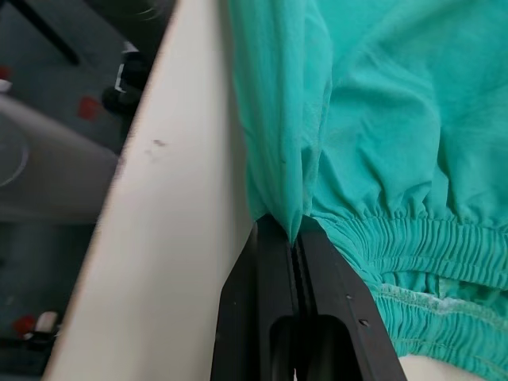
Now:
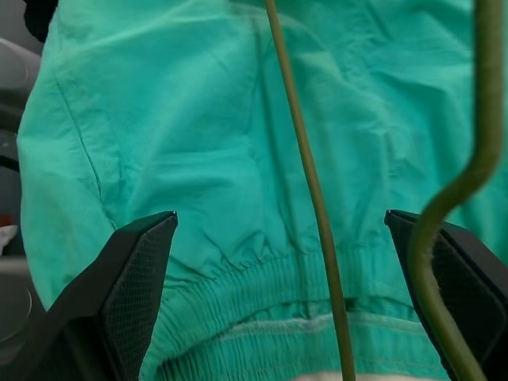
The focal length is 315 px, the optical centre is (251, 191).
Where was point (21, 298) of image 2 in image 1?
[10, 147]
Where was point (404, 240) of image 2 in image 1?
on the gripper
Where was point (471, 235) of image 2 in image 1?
on the gripper
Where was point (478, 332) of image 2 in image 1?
on the gripper
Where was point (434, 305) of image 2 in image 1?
on the gripper
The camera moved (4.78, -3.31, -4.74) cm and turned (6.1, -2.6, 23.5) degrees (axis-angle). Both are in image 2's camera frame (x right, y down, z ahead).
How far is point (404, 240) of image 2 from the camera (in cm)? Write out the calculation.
Same point in image 1: it moves with the camera, so can't triangulate
Depth ~ 8.8 cm
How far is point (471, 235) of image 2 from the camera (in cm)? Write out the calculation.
Same point in image 1: it moves with the camera, so can't triangulate
Depth ~ 7.6 cm
